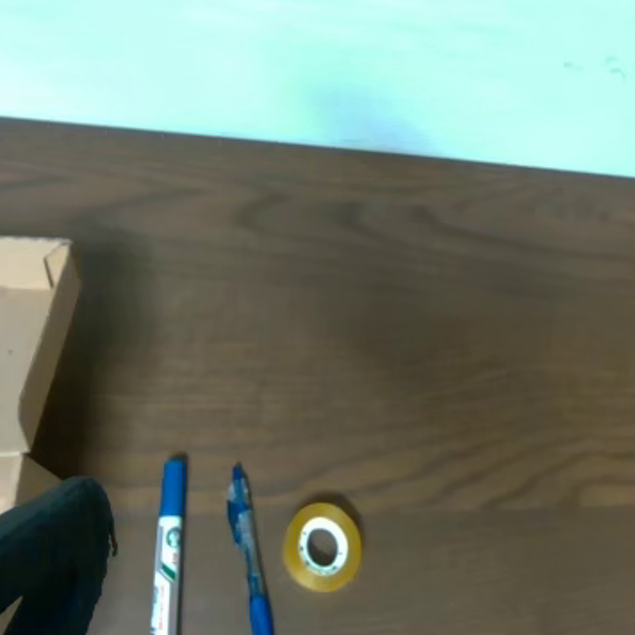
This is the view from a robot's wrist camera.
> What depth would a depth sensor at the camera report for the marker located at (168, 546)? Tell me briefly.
Depth: 15.1 inches.
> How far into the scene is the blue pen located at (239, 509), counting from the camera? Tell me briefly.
Looks like 16.2 inches.
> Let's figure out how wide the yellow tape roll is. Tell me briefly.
Around 2.1 inches across.
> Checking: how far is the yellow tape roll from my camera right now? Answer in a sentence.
Its depth is about 15.4 inches.
